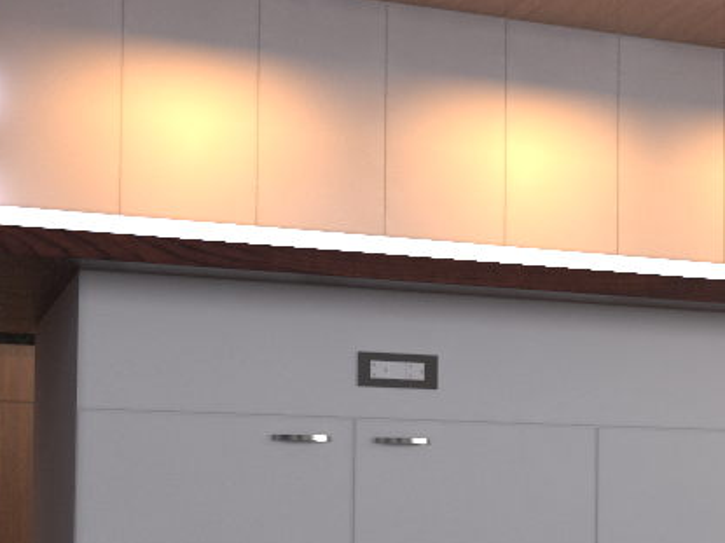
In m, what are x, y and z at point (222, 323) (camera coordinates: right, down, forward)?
(-0.26, 0.10, 2.95)

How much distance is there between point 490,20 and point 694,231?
1.18 metres

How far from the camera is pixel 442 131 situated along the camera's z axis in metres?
6.03

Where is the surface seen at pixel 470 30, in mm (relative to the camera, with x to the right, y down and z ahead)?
(423, -924, 6123)

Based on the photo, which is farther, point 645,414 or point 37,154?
point 37,154

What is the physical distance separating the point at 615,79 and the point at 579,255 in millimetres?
725

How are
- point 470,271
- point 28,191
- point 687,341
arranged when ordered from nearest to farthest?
point 470,271
point 687,341
point 28,191

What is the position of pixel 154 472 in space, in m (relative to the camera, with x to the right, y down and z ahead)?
(-0.38, 0.37, 2.87)

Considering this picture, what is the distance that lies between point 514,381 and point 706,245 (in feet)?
11.1

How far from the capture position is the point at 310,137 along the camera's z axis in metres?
5.87

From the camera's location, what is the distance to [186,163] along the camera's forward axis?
5724 mm

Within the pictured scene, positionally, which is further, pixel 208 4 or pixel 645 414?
pixel 208 4

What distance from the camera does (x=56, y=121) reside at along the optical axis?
221 inches

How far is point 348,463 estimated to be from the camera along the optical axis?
9.76 ft

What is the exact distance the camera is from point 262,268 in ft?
9.40

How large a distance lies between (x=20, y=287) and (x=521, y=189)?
3.25m

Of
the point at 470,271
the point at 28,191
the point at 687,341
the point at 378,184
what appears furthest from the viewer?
the point at 378,184

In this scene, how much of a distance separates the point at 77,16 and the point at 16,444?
164 cm

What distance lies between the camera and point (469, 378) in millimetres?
3072

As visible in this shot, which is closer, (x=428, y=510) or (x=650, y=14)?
(x=428, y=510)

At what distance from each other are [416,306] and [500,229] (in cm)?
301

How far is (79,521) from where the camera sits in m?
2.82

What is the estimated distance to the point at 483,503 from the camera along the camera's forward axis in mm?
3038
